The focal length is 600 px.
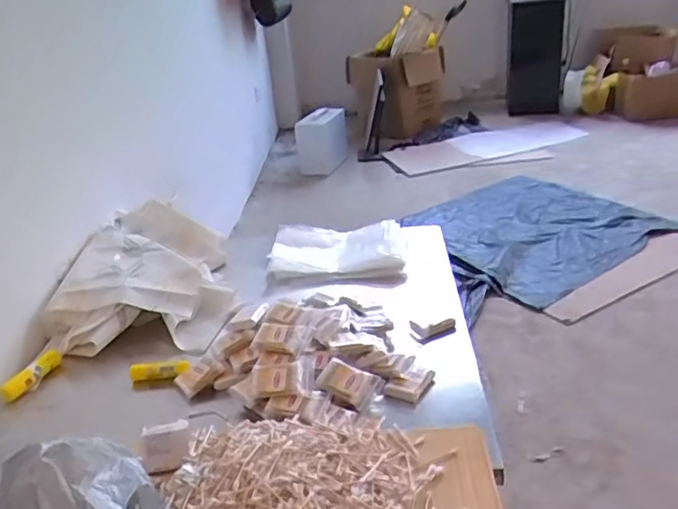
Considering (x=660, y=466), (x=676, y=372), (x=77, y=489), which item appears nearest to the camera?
(x=77, y=489)

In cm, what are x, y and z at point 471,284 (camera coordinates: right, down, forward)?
(41.1, 9.3, 186.8)

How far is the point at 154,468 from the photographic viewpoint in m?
0.732

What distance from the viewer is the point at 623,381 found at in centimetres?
146.4

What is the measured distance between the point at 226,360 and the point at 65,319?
0.340 metres

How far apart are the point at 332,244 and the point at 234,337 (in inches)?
16.78

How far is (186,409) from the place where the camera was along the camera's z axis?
0.925 metres

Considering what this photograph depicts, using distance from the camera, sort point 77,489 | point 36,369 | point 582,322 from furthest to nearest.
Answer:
point 582,322 > point 36,369 > point 77,489

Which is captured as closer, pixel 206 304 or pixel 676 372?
pixel 206 304

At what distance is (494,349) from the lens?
1619mm

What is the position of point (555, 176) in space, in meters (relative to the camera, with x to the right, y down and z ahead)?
(0.904, -0.324, 2.504)

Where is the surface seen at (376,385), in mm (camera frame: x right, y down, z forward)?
(56, 196, 897)

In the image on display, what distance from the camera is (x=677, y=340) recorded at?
5.111 feet

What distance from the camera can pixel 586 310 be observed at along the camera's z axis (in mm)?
1709

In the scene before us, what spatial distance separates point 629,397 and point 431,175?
154.3 centimetres

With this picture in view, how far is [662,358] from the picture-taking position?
4.995 ft

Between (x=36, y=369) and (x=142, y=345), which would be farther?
(x=142, y=345)

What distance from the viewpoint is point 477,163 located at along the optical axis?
281.7cm

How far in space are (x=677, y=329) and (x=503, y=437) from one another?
2.018ft

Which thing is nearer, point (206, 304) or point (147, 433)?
point (147, 433)

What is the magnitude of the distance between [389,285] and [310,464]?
1.863 feet

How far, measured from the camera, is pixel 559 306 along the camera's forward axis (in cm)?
174.8

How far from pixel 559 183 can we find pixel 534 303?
2.803ft
